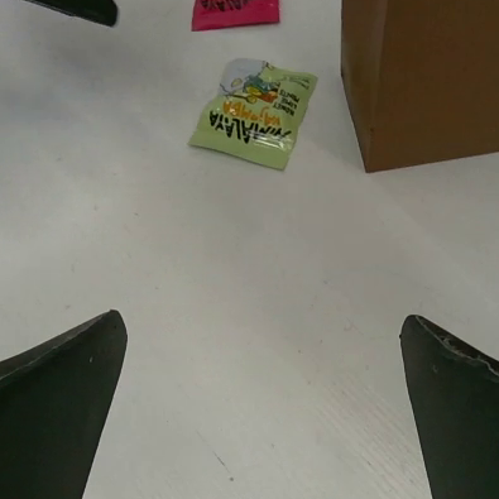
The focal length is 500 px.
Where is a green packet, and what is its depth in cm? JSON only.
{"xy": [255, 113], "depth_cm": 43.7}
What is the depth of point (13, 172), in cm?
44.5
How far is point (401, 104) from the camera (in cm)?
34.3
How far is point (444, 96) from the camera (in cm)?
34.1
